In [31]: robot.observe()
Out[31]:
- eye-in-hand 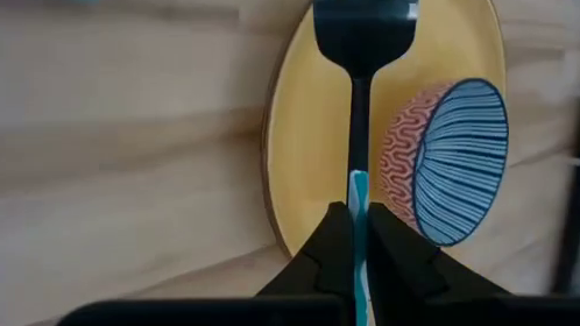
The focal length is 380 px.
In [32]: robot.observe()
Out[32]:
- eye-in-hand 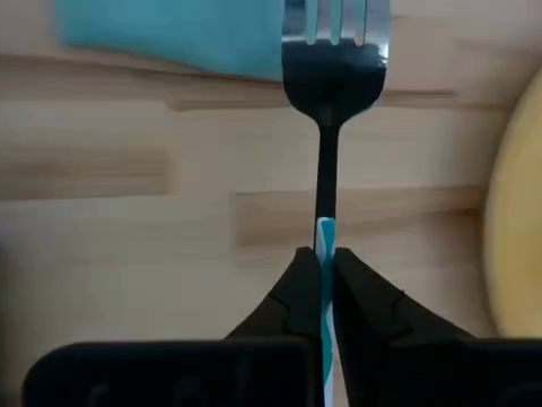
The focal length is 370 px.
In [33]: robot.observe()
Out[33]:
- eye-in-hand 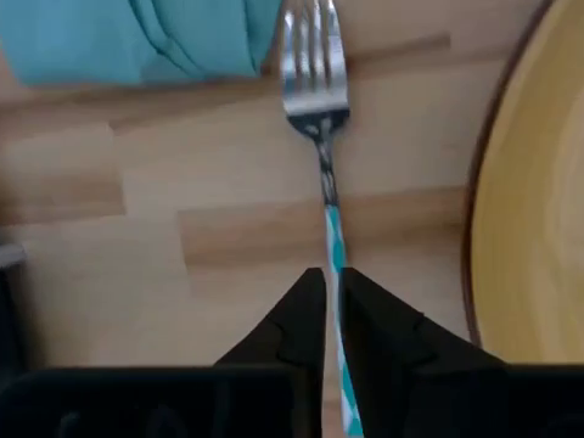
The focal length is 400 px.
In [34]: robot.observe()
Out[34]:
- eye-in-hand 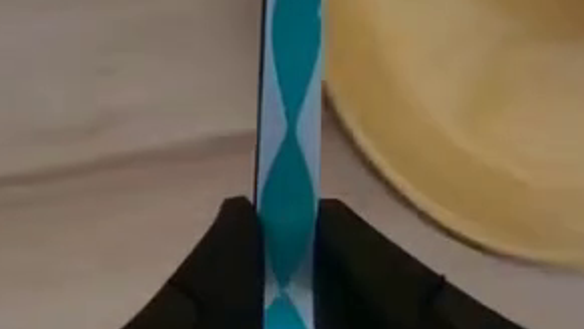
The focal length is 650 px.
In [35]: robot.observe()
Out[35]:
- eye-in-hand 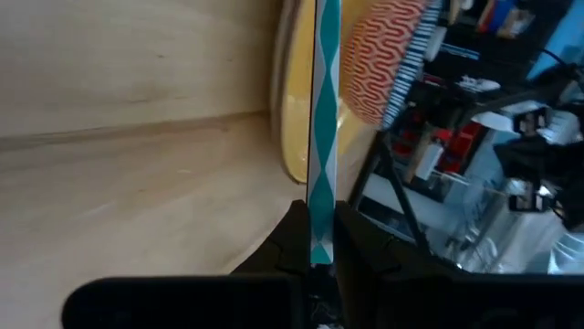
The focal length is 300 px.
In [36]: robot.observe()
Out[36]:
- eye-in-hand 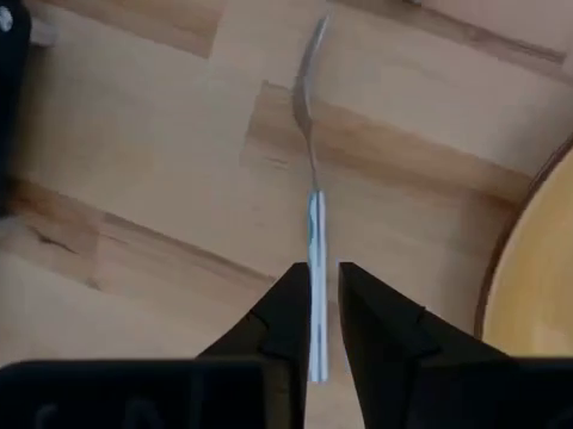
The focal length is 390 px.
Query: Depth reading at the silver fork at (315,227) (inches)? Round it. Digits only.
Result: 8
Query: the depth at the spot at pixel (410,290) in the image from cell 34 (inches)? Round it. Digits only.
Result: 3
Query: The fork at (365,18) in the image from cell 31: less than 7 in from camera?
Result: yep
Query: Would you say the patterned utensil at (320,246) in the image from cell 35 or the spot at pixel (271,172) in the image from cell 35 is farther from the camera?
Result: spot at pixel (271,172) in the image from cell 35
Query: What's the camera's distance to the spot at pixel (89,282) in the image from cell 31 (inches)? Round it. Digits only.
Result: 8
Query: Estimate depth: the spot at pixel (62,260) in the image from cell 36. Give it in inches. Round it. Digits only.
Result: 9
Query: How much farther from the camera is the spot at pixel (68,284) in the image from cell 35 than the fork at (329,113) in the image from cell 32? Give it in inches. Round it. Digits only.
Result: 1
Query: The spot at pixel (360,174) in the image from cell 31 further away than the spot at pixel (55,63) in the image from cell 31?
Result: nope
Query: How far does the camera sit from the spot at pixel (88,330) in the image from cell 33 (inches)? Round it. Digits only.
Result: 9
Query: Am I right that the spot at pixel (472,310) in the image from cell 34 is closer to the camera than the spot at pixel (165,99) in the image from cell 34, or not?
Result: yep
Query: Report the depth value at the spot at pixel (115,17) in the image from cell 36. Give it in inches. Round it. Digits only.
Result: 8
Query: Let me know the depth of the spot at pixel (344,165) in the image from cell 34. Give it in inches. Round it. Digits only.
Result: 9
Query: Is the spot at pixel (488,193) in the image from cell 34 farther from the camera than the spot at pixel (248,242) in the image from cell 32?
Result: yep
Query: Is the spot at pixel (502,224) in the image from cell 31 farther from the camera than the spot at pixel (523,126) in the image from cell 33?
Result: yep
